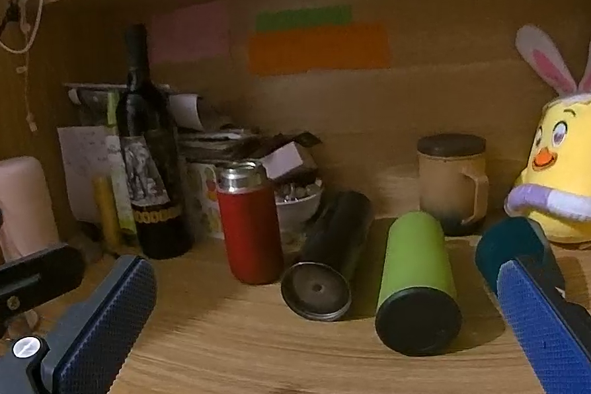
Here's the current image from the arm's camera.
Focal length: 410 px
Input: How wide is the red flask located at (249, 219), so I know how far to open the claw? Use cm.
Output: approximately 6.1 cm
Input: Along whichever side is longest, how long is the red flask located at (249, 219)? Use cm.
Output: approximately 13.4 cm
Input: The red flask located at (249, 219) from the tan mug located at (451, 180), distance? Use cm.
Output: approximately 24.0 cm
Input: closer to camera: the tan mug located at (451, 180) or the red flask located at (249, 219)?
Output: the red flask
